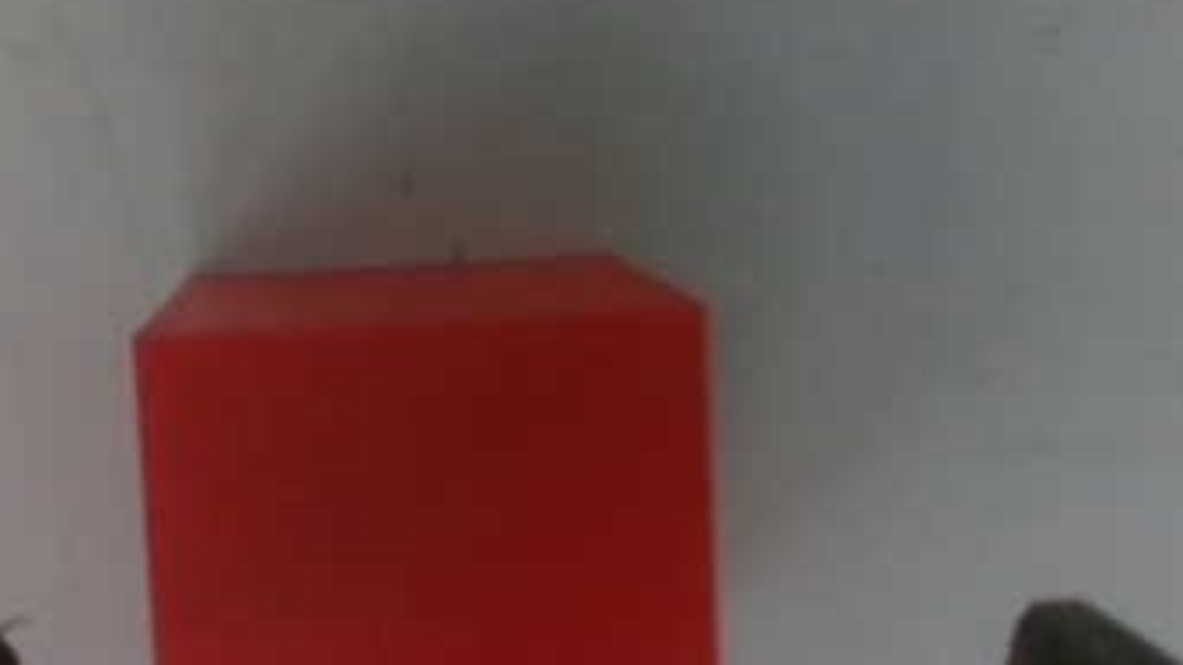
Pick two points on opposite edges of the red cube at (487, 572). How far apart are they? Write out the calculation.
Actual span ≈ 4.6 cm
Opposite edges: (152, 594), (711, 558)
Span in the image = sqrt((711 - 152)^2 + (594 - 558)^2) = 560 px
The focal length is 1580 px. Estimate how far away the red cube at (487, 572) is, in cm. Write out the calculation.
Depth = focal length * actual span / span in the image = 1580 * 4.6 / 560 = 13.0 cm
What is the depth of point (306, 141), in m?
0.173
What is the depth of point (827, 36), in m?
0.176
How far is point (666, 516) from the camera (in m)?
0.132
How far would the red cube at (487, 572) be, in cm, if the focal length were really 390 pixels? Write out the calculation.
Depth = focal length * actual span / span in the image = 390 * 4.6 / 560 = 3.2 cm
